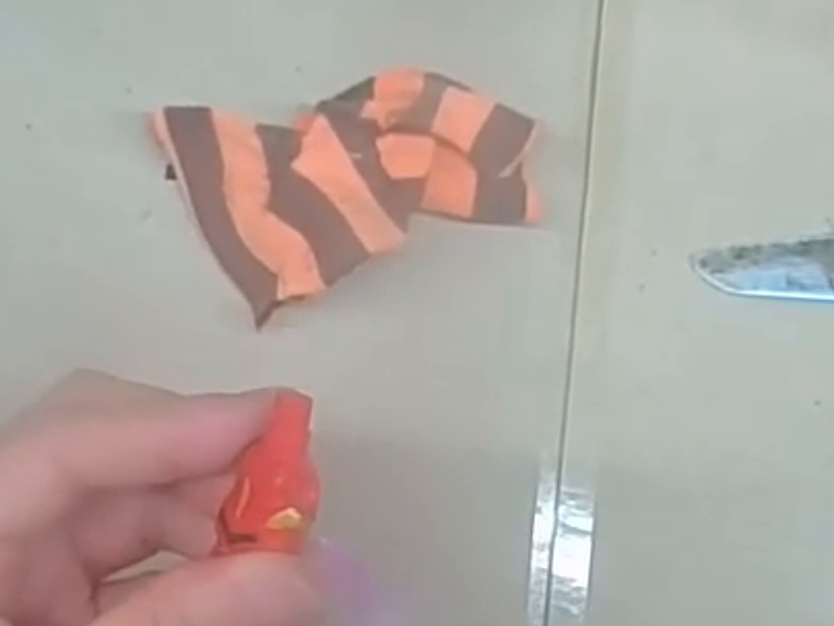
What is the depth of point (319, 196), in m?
0.32
